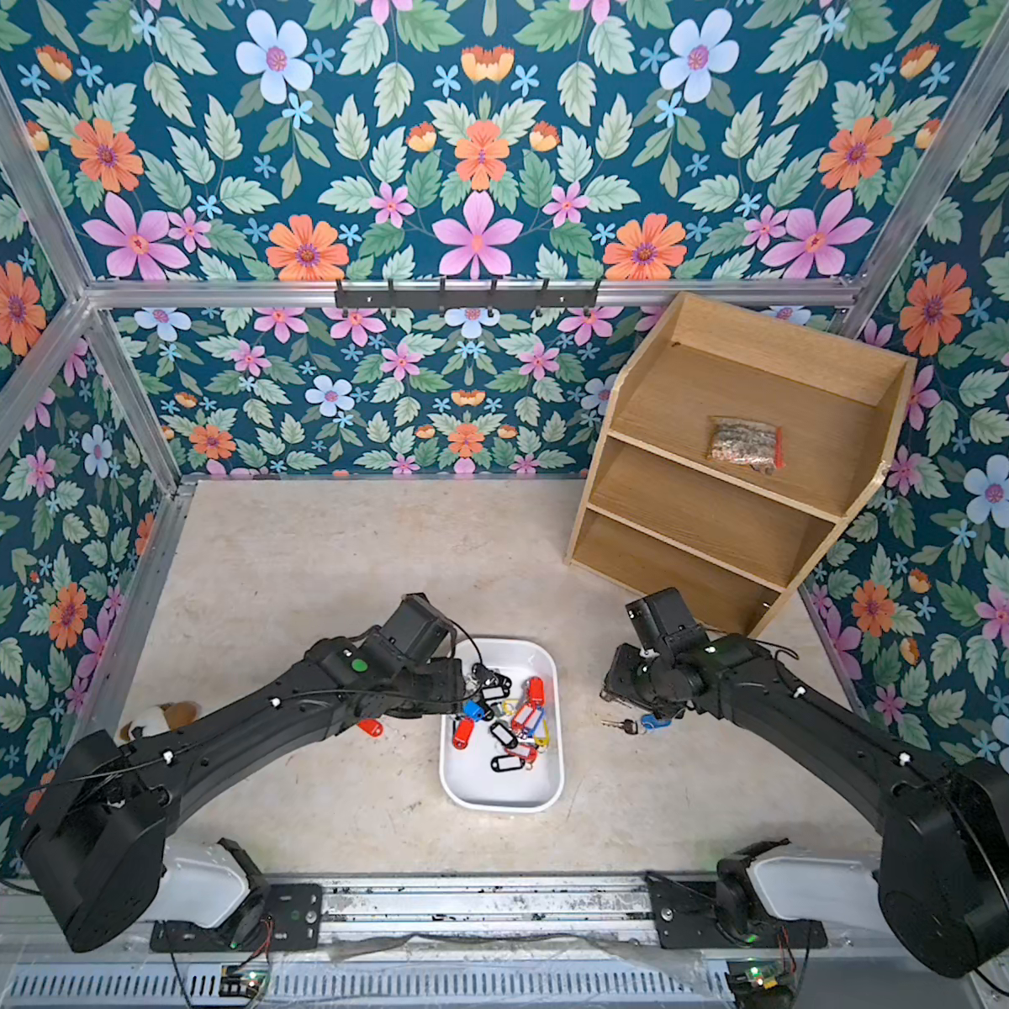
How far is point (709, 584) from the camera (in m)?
1.046
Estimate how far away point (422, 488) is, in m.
1.215
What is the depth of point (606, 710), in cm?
92.8
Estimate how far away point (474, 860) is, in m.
0.798
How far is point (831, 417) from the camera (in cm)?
87.3
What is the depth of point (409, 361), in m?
1.070
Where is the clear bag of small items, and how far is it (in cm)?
(758, 445), 79.1 cm
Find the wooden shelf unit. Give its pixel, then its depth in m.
(737, 448), 0.799 m
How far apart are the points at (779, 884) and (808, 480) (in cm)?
47.0
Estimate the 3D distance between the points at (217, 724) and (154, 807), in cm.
8.3
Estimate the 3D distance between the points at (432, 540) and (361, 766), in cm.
42.4
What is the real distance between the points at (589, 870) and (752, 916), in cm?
20.0
